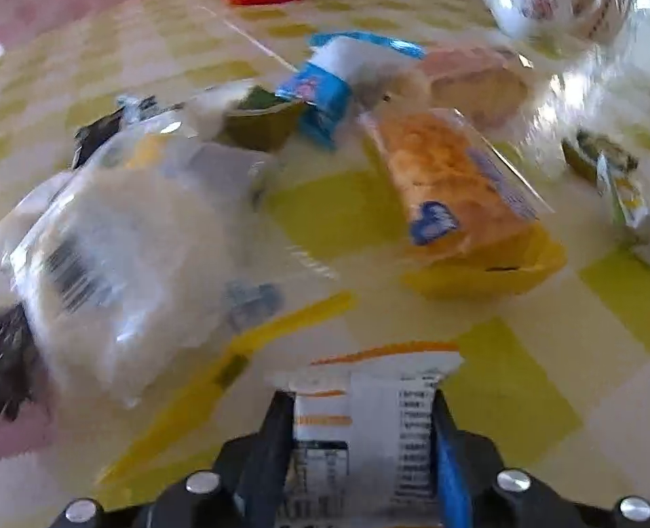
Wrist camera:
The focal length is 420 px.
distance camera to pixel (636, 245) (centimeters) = 18.0
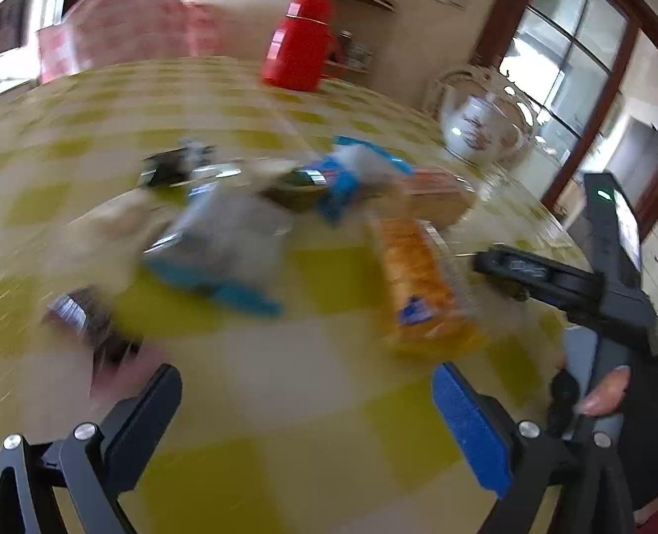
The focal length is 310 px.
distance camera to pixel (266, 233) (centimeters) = 17.1
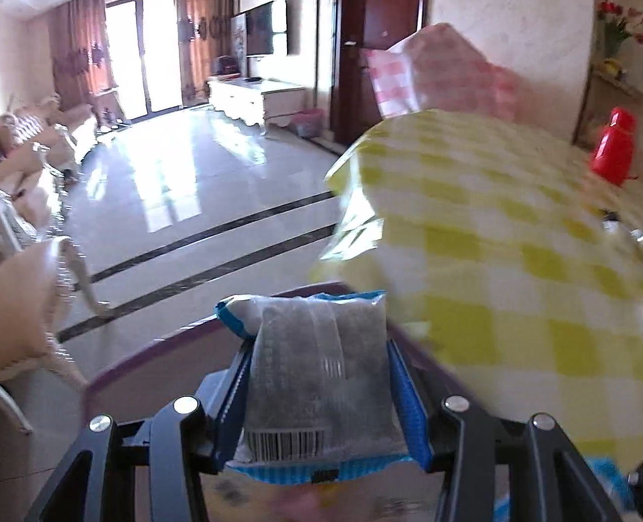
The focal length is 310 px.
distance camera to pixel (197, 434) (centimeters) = 6.8
